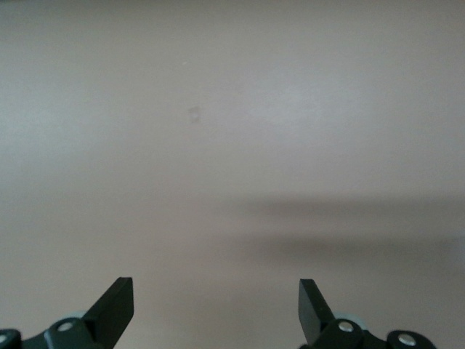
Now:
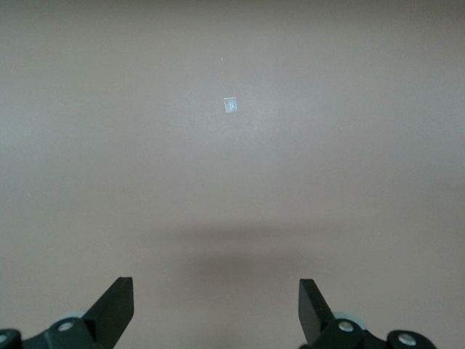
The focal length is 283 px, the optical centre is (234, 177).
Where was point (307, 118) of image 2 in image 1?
[279, 135]
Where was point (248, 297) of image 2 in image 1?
[211, 325]
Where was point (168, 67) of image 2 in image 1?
[130, 76]
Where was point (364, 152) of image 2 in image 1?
[348, 178]
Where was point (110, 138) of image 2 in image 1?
[79, 149]
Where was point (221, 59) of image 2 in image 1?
[184, 66]
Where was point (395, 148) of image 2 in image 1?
[389, 176]
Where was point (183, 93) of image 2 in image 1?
[145, 104]
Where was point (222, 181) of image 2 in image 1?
[185, 201]
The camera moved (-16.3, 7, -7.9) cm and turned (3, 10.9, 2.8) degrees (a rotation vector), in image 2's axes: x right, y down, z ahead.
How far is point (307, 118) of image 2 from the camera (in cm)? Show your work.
Match in image 1: (279, 135)
Lens distortion: small
Without the rotation = (279, 135) rotated by (-3, -10.9, -2.8) degrees = (223, 150)
Parallax in x = 223 - 307 = -84 px
Pixels from centre = 223 - 234 = -11 px
Depth = (focal length · move right - pixels from centre · move ahead) / parallax = (283 · (-16.3) - (-11) · (-7.9)) / (-84) = (-4612.9 - 86.9) / (-84) = -4699.8 / (-84) = 56.0 cm
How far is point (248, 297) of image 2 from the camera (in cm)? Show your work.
Match in image 1: (211, 325)
Lens distortion: small
Without the rotation = (211, 325) rotated by (-3, -10.9, -2.8) degrees = (162, 352)
Parallax in x = 162 - 248 = -86 px
Pixels from centre = 162 - 234 = -72 px
Depth = (focal length · move right - pixels from centre · move ahead) / parallax = (283 · (-16.3) - (-72) · (-7.9)) / (-86) = (-4612.9 - 568.8) / (-86) = -5181.7 / (-86) = 60.3 cm
